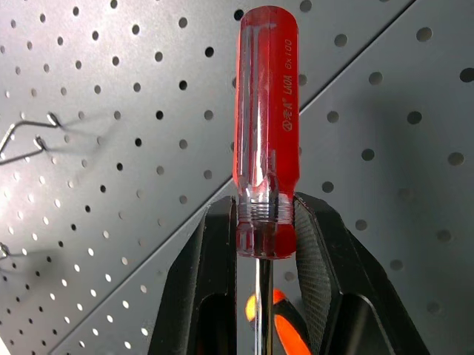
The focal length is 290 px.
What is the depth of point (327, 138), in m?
0.159
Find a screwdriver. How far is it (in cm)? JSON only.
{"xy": [265, 174], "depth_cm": 9.7}
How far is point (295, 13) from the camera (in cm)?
15.6
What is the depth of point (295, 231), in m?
0.094
